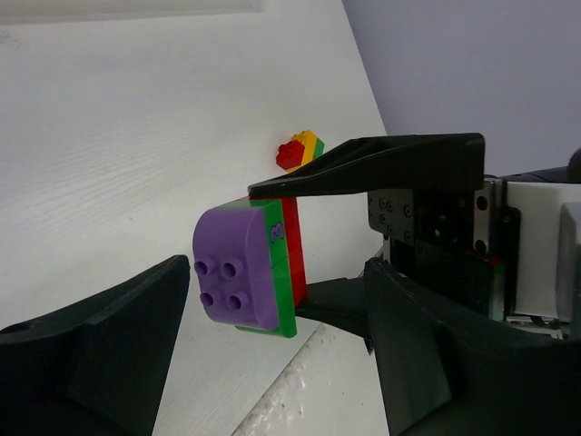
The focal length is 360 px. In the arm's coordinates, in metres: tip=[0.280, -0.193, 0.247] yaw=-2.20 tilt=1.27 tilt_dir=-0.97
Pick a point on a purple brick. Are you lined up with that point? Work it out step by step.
Purple brick: pixel (234, 278)
Where the gripper would land, going straight down: (247, 266)
Offset right in the image ≈ -0.004 m
Offset up in the image ≈ -0.005 m
Image right, in the arm's axes = (cos(yaw), sin(yaw)) = (cos(-2.20), sin(-2.20)) = (-0.589, -0.808)
Image up, in the arm's axes = (-sin(yaw), cos(yaw)) = (0.808, -0.589)
Move = offset right × image right + offset up × image up = -0.004 × (-0.589, -0.808) + (-0.005) × (0.808, -0.589) = (-0.002, 0.006) m
New position = tip + move = (0.280, -0.193) + (-0.002, 0.006) = (0.278, -0.187) m
Length of the move = √((-0.002)² + 0.006²) = 0.006 m
Lined up (within 0.02 m)? 0.006 < 0.02, so yes
